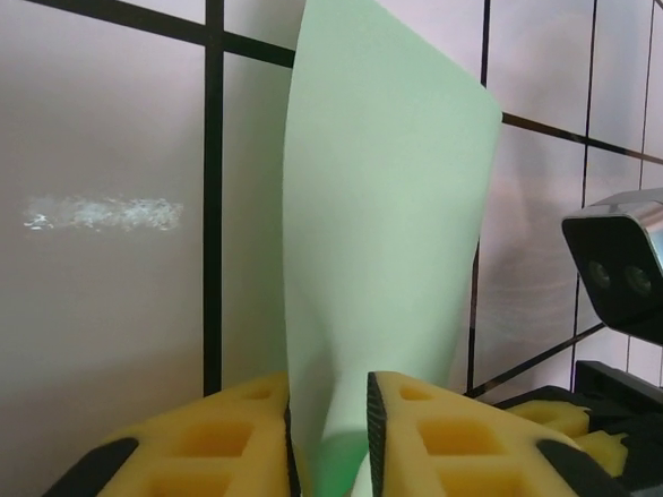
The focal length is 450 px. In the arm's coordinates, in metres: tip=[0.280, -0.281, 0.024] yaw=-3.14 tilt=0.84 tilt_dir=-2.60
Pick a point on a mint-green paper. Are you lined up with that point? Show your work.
Mint-green paper: pixel (392, 135)
Going straight down, the gripper lands at: (310, 379)
Gap right in the picture: about 0.029 m
Gap up in the picture: about 0.057 m
Picture right, in the arm's axes = (cos(yaw), sin(yaw)) = (cos(-3.14), sin(-3.14)) = (-1.000, -0.002)
Picture up, in the arm's axes = (-sin(yaw), cos(yaw)) = (0.002, -1.000)
Move = gap right * picture right + gap up * picture up = 0.029 * (-1.000, -0.002) + 0.057 * (0.002, -1.000) = (-0.029, -0.057) m
Goal = tip + move = (0.280, -0.281) + (-0.029, -0.057) = (0.251, -0.338) m
Length of the move = sqrt((-0.029)^2 + (-0.057)^2) = 0.064 m
Lined up (within 0.02 m)? 0.064 >= 0.02, so no
